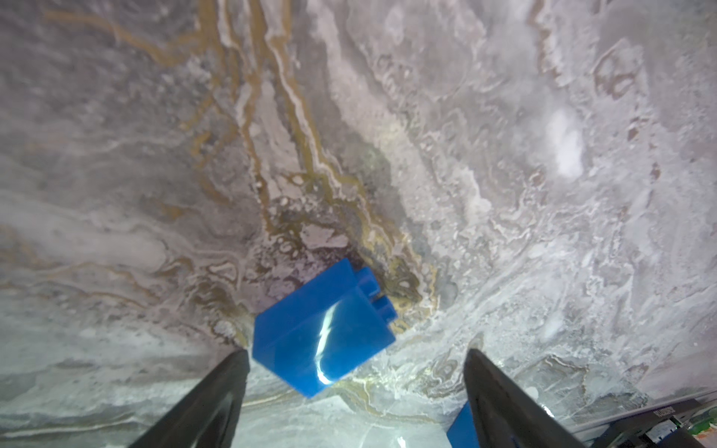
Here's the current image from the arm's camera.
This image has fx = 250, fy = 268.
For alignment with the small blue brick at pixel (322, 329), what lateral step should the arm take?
left by 11 millimeters
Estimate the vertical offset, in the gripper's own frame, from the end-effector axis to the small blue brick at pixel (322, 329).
up by 23 millimeters
